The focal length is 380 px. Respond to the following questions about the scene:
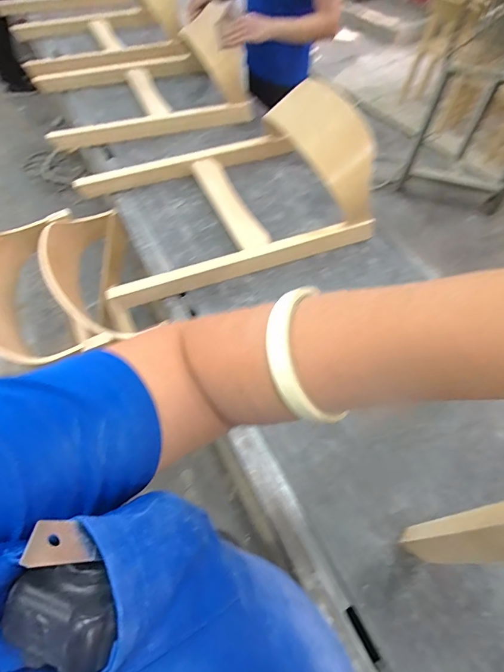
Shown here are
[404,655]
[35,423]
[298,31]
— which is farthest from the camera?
[298,31]

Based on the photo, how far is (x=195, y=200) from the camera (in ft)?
3.766

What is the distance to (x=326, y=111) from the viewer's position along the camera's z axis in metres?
1.034

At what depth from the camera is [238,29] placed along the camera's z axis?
3.924 feet

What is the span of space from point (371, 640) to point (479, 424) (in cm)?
44.3

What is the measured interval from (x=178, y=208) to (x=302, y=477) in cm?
84.1

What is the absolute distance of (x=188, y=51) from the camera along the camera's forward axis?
1507mm

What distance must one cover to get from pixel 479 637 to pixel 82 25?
2.684 meters

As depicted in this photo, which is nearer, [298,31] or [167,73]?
[298,31]

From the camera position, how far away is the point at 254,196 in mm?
1183

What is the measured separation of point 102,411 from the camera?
21.0 cm

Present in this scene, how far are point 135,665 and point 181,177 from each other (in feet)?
4.076

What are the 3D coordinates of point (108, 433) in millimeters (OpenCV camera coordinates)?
(-79, 53, 207)

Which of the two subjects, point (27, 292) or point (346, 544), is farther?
point (27, 292)

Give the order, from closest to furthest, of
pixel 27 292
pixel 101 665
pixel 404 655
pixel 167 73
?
1. pixel 101 665
2. pixel 404 655
3. pixel 167 73
4. pixel 27 292

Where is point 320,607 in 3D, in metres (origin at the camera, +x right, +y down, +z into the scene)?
(0.109, 0.431, 0.599)

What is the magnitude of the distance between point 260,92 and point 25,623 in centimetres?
185.5

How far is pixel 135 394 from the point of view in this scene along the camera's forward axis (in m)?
0.222

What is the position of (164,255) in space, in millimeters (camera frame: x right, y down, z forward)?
(-240, -220, 1036)

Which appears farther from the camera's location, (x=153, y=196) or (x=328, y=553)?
(x=153, y=196)

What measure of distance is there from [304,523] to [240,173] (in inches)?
40.25

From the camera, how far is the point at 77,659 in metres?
0.135

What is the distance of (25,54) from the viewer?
6.612 feet
